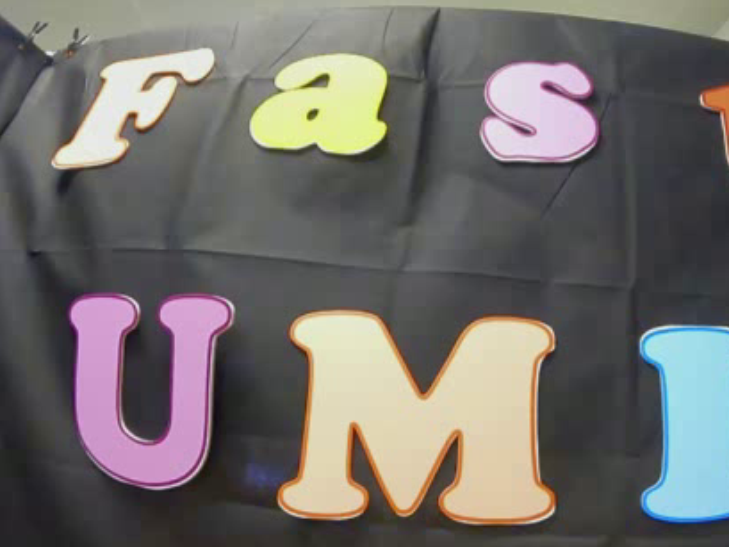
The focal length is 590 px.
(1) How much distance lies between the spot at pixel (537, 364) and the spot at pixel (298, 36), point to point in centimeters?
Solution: 82.1
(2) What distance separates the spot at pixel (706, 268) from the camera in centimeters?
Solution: 71.9
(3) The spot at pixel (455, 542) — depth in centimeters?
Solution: 62.0
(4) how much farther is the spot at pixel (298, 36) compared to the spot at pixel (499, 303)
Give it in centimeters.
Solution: 27.8
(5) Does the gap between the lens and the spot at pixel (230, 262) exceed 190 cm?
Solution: no
